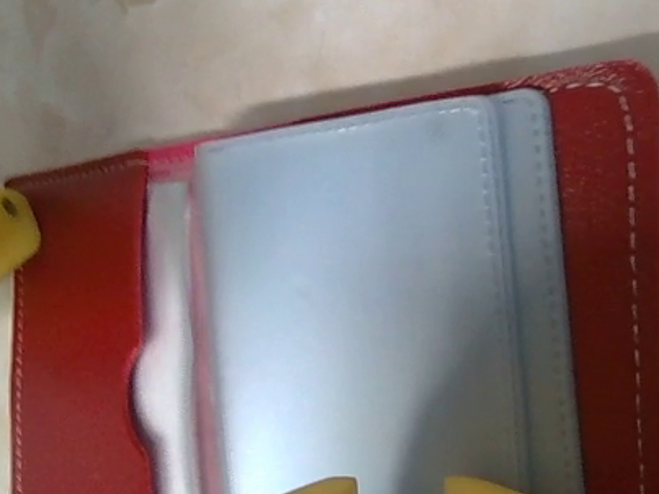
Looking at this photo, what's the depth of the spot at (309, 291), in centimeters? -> 10.6 centimeters
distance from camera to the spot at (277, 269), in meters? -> 0.109 meters
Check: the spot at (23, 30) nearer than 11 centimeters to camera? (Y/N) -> N
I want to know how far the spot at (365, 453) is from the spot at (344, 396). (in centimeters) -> 1.0 centimeters
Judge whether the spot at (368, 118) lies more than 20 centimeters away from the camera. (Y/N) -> N
